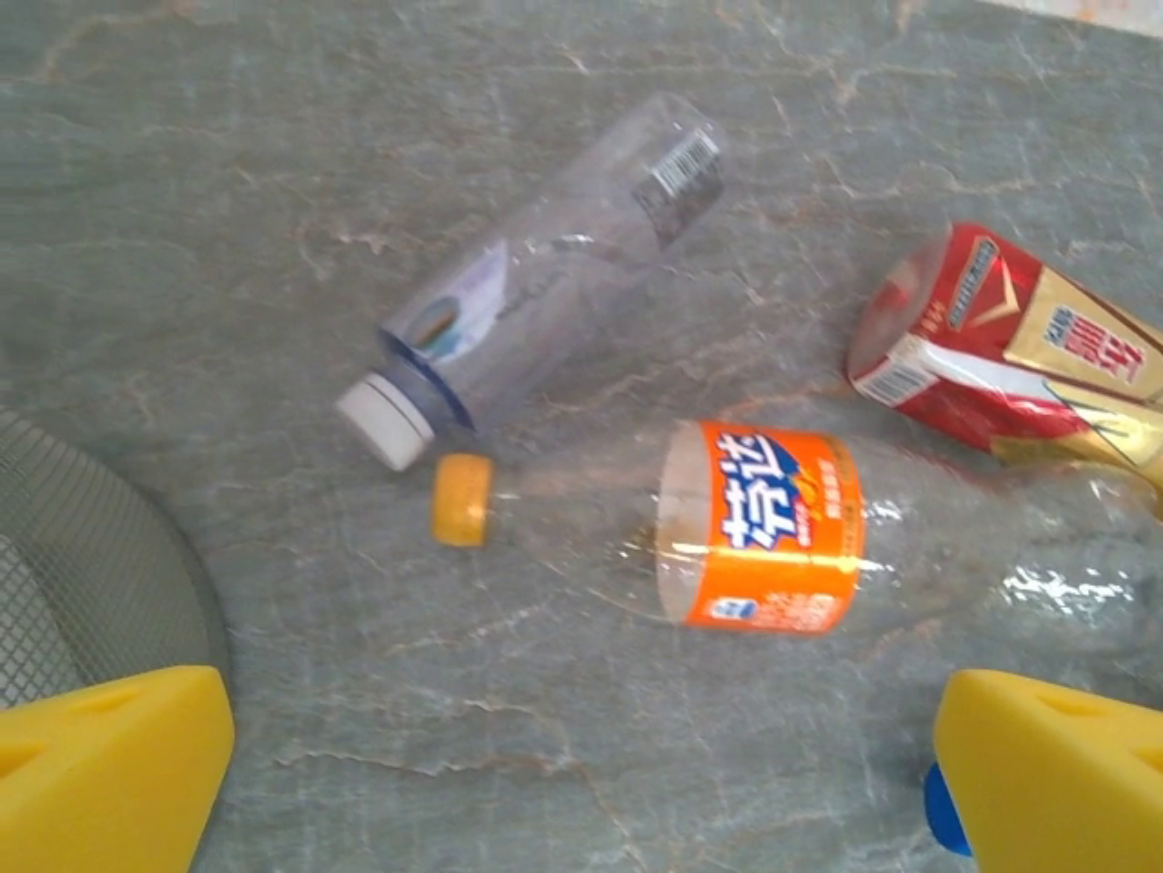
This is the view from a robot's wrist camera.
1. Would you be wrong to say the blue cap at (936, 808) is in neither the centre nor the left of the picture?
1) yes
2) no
2)
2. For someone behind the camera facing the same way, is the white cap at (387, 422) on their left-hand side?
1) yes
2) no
1)
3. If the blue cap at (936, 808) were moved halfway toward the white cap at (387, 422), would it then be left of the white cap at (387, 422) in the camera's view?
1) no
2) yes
1)
